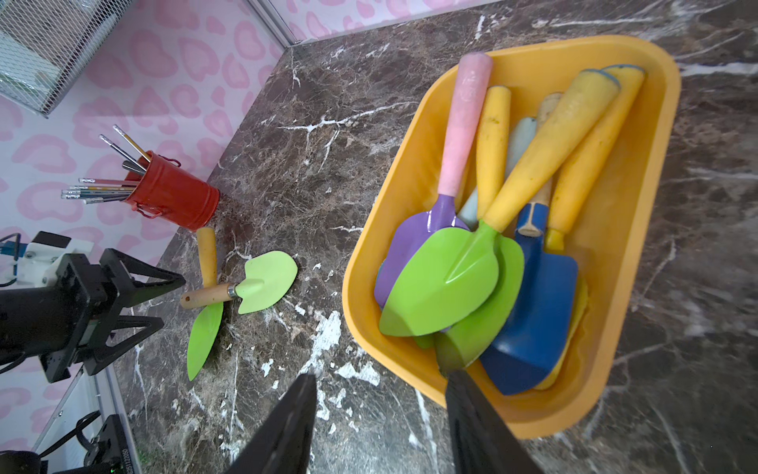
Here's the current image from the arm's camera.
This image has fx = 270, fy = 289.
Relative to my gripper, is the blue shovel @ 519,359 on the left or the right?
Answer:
Right.
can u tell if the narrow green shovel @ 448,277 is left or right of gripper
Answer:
Right.
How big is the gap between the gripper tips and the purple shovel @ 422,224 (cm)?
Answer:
~15.7 cm.
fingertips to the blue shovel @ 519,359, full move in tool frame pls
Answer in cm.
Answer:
Right 9.6 cm, down 6.1 cm and forward 6.4 cm.
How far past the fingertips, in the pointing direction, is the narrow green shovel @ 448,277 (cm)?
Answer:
~10.8 cm.
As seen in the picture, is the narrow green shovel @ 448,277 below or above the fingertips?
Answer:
Above.
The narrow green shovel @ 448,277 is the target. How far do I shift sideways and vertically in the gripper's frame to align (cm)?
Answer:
Right 5.5 cm and down 2.9 cm.
